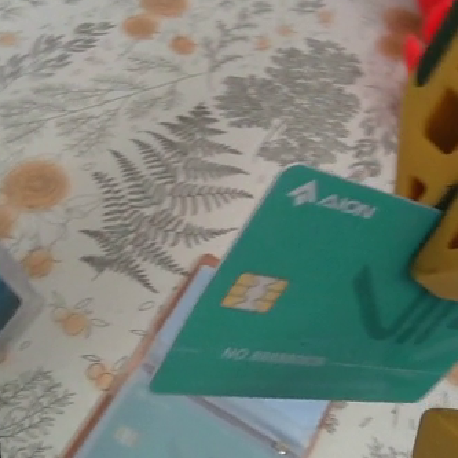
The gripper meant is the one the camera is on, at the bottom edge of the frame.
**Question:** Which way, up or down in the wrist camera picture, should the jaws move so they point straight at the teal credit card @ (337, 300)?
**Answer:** Up.

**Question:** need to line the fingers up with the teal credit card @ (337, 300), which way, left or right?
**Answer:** Right.

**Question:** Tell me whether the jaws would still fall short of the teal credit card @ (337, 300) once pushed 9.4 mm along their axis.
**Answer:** Yes.

